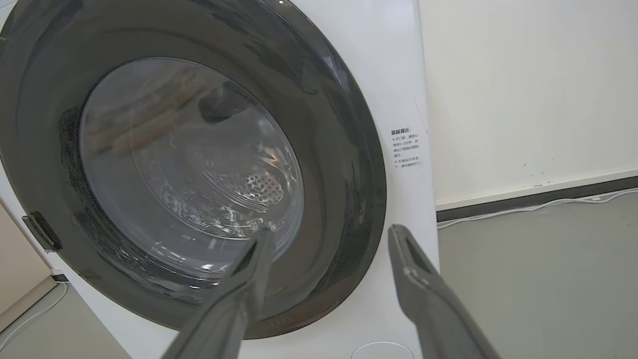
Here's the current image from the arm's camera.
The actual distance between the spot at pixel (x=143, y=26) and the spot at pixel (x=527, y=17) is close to 69.9 cm.
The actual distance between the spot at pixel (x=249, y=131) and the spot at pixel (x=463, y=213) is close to 69.5 cm.
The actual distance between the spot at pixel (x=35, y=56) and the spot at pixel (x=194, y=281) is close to 31.2 cm.
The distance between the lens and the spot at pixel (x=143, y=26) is 24.1 cm.
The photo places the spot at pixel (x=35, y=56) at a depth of 25.1 cm.
